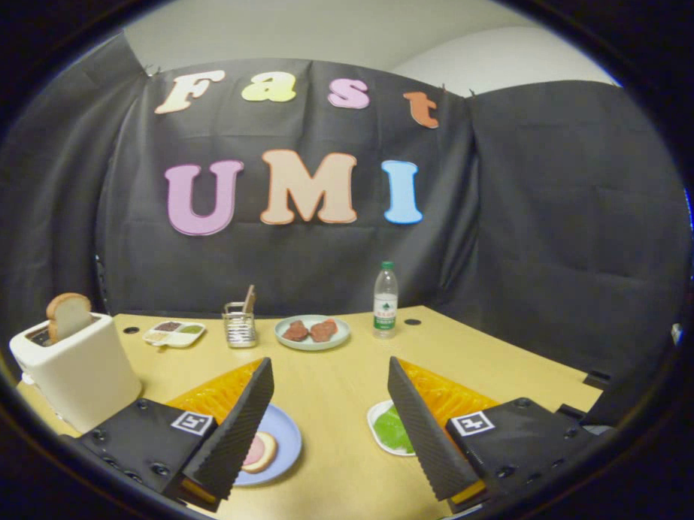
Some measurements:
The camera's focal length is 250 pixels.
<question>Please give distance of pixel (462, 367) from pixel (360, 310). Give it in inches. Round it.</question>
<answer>Close to 24 inches.</answer>
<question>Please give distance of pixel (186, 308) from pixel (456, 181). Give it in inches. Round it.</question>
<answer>Close to 53 inches.</answer>
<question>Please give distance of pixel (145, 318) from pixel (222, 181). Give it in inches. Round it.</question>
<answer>Close to 26 inches.</answer>
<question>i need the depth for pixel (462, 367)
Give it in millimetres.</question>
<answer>Depth: 402 millimetres.</answer>
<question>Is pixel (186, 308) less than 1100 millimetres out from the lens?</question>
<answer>Yes</answer>
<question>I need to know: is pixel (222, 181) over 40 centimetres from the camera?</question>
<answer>Yes</answer>
